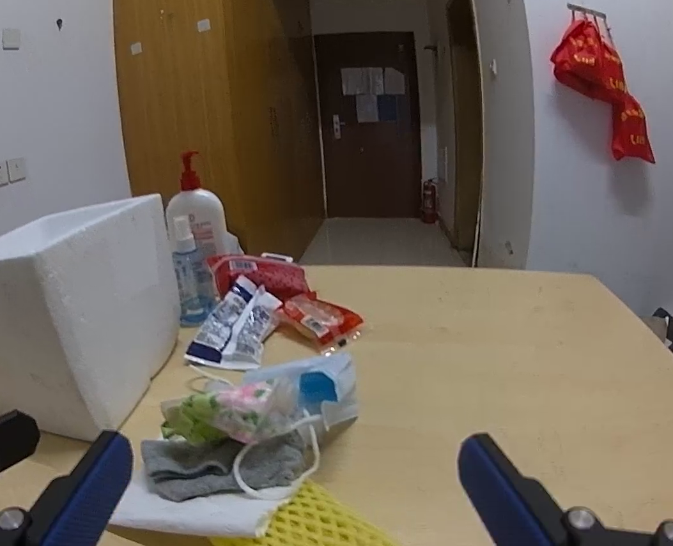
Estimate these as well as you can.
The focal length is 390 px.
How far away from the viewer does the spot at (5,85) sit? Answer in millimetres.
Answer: 892mm.
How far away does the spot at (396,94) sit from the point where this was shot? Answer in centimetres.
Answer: 377.0cm.
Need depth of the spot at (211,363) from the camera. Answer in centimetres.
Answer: 35.7cm.
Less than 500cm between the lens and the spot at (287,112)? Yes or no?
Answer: Yes.
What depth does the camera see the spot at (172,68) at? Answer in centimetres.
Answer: 152.5cm.
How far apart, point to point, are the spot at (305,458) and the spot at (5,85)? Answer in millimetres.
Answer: 1541mm.
